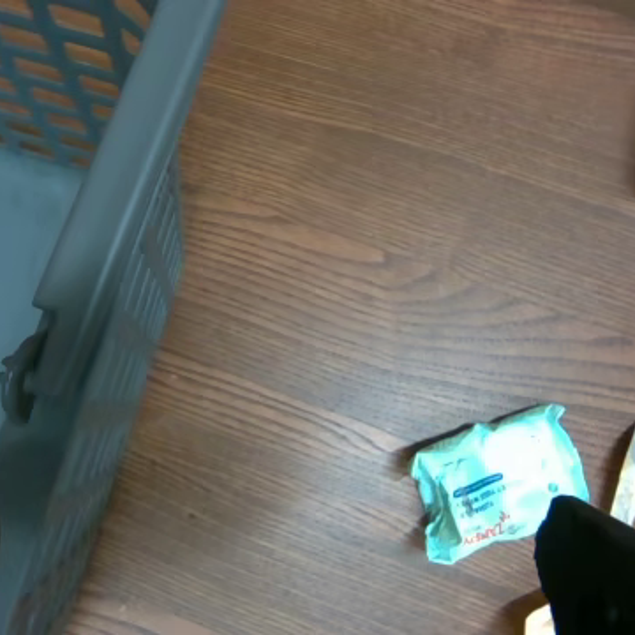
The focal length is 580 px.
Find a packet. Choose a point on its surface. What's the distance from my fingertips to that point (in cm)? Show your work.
Where the fingertips would meet: pixel (255, 522), depth ~ 9.5 cm
Packet: pixel (493, 473), depth ~ 36.6 cm
Forward = object depth - fingertip depth = 36.6 - 9.5 = 27.1 cm
Right of the fingertips ~ 15.0 cm
Down from the fingertips ~ 6.5 cm
Total distance = sqrt(forward**2 + right**2 + down**2) = sqrt(27.1**2 + 15.0**2 + 6.5**2) = 31.6 cm
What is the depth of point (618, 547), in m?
0.075
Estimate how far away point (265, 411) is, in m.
0.398
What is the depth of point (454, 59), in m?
0.445
